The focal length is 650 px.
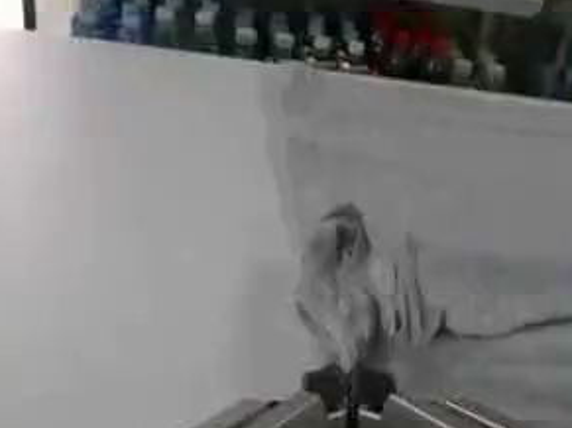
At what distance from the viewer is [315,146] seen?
38.1 cm

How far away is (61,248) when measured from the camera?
0.886 ft

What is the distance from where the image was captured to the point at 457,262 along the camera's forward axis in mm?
297

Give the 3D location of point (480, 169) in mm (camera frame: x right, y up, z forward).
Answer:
(118, 27, 390)

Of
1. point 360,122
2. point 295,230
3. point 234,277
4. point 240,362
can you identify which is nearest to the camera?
point 240,362

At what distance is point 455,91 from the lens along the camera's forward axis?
49.2 centimetres

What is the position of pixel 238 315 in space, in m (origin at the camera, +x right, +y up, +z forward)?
(-0.018, -0.039, 0.250)

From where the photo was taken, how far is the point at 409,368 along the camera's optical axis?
0.228 meters

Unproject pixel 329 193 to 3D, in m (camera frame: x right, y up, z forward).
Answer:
(0.023, 0.011, 0.337)

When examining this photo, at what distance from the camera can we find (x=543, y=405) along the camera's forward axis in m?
0.223

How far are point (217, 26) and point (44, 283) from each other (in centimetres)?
108.6

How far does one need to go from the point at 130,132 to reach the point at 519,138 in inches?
10.15

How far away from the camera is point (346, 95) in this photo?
17.95 inches

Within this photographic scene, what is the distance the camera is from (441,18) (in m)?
1.379

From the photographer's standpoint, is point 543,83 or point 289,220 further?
point 543,83

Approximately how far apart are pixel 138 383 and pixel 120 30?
1111 mm

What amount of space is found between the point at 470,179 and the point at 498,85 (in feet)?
3.248

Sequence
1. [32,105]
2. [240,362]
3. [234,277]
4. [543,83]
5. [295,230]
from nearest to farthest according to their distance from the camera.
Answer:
[240,362], [234,277], [295,230], [32,105], [543,83]

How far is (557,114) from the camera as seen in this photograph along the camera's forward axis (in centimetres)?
48.7

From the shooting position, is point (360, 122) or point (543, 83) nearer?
point (360, 122)

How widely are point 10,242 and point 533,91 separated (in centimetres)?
116.8

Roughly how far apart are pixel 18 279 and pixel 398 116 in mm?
274
